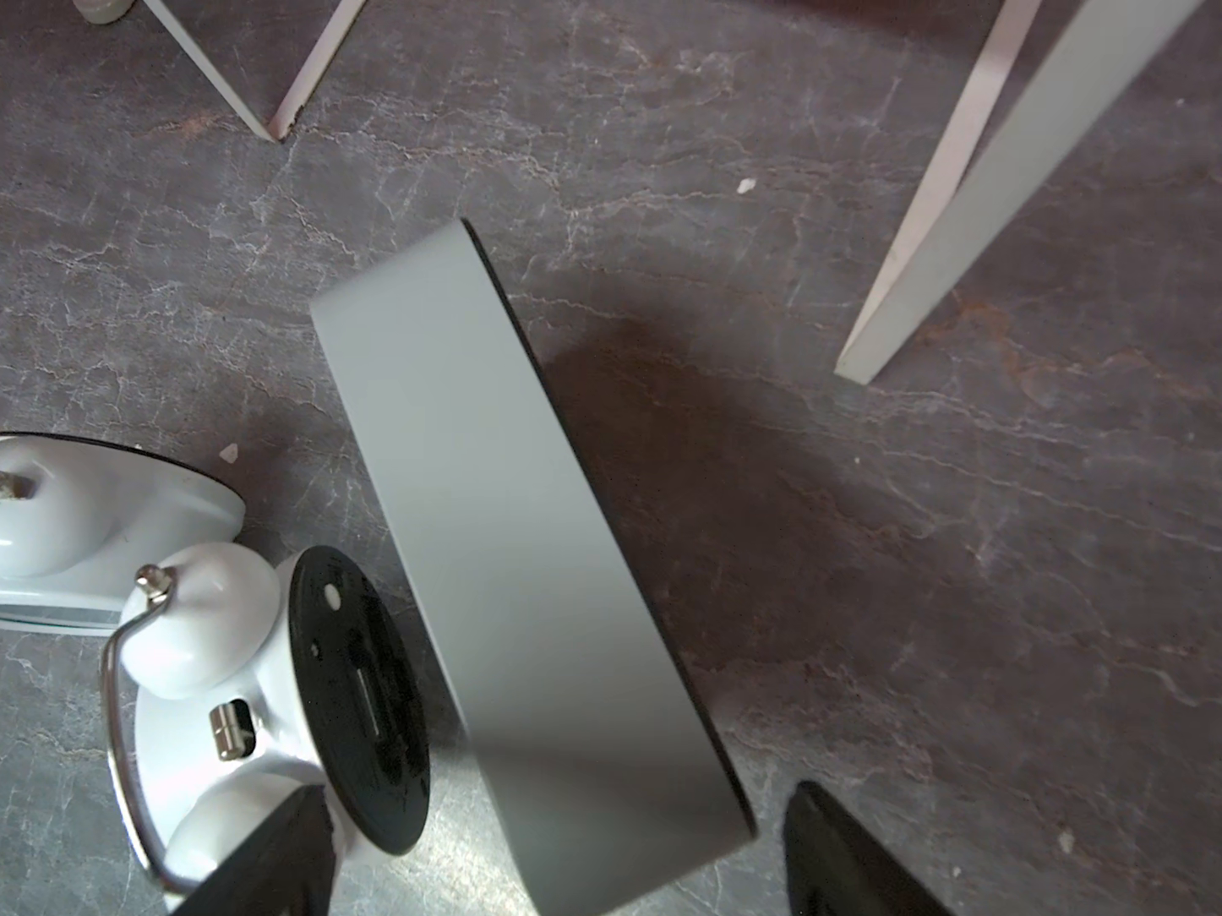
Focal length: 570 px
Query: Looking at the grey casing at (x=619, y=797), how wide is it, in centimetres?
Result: roughly 4.0 centimetres
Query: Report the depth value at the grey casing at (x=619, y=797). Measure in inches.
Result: roughly 4.0 inches
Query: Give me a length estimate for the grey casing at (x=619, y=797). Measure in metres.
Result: roughly 0.131 metres
